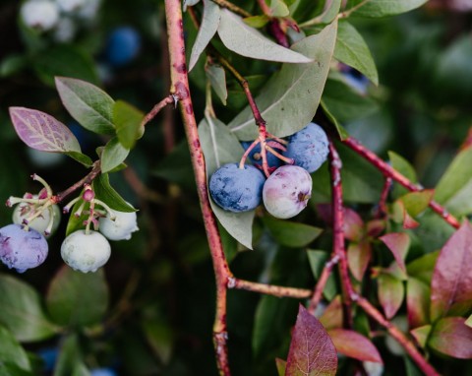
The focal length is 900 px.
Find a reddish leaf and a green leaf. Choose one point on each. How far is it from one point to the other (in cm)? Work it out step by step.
Reddish leaf: at (42, 131), depth ≈ 25.4 cm
Green leaf: at (214, 159), depth ≈ 27.5 cm
Difference in the image plane ≈ 4.9 cm
Depth difference = 27.5 - 25.4 = 2.1 cm
Straight-line distance = sqrt(difference in the image plane^2 + depth difference^2) = sqrt(4.9^2 + 2.1^2) = 5.3 cm
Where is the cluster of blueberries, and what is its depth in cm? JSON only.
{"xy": [279, 182], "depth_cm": 25.1}
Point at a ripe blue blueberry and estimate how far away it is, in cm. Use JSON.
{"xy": [237, 187], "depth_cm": 25.5}
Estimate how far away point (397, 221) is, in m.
0.304
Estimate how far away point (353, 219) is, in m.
0.306
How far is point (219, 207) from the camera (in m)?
0.263
